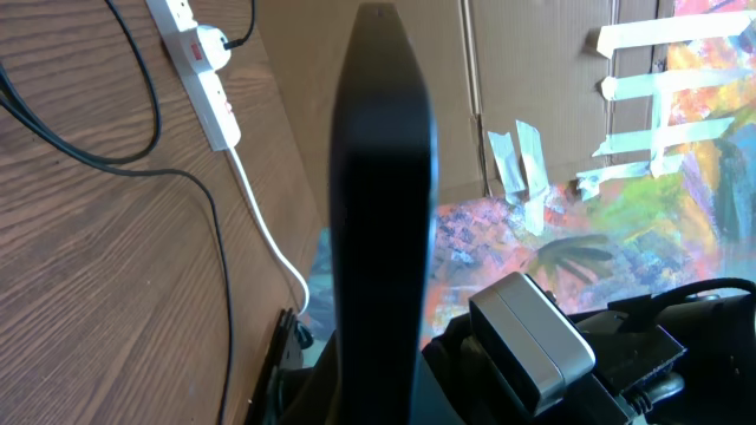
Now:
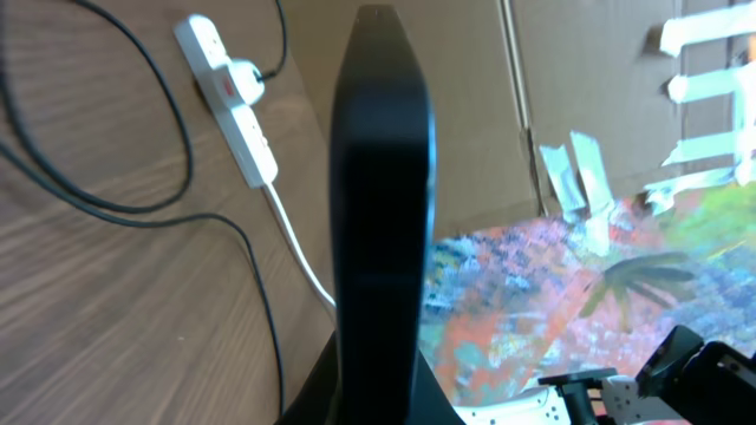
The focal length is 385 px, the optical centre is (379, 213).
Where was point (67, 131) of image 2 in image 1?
[43, 80]
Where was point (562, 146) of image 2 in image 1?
[508, 133]
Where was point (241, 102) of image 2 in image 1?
[208, 67]
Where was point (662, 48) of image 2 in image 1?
[598, 50]
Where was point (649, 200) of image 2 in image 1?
[579, 186]
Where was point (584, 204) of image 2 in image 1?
[524, 188]
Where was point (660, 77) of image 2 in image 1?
[596, 76]
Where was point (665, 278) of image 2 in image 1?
[589, 257]
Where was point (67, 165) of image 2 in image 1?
[44, 112]
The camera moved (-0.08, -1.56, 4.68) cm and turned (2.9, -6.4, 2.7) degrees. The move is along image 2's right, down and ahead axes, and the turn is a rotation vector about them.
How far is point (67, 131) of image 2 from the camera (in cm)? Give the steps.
Same point in image 1: (43, 80)
Lens distortion: small
With the camera's turn undone = (43, 80) rotated by (-2.9, 6.4, -2.7) degrees = (112, 125)
Disparity in x = 112 - 67 = 45 px
Pixels from centre = 112 - 379 = -267 px
Depth = (focal length * move right - pixels from centre * move ahead) / disparity = (385 * (-0.08) - (-267) * 4.68) / 45 = (-30.8 - (-1249.56)) / 45 = 1218.76 / 45 = 27.1 cm
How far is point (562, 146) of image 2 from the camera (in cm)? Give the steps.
Same point in image 1: (508, 133)
Lens distortion: small
With the camera's turn undone = (508, 133) rotated by (-2.9, 6.4, -2.7) degrees = (553, 143)
Disparity in x = 553 - 562 = -9 px, too small to triangulate
Estimated depth: about 84.9 cm
